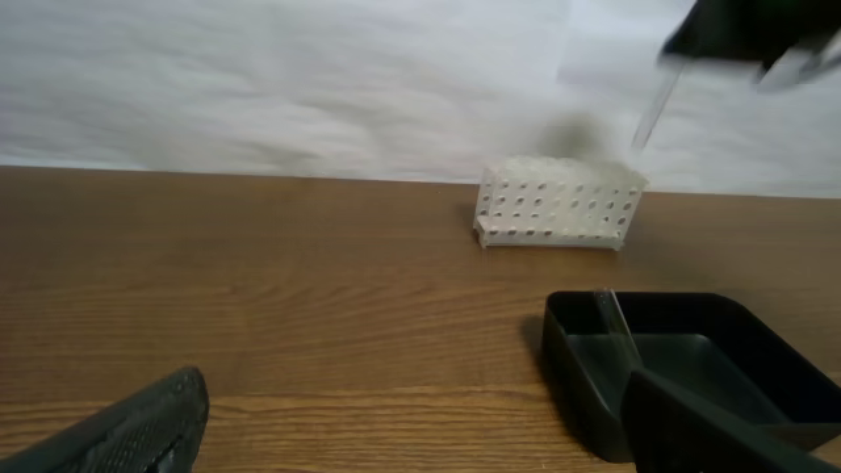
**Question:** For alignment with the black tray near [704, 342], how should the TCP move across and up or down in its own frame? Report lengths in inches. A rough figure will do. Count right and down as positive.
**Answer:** (10, 7)

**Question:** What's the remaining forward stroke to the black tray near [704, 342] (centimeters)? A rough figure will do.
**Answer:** 25

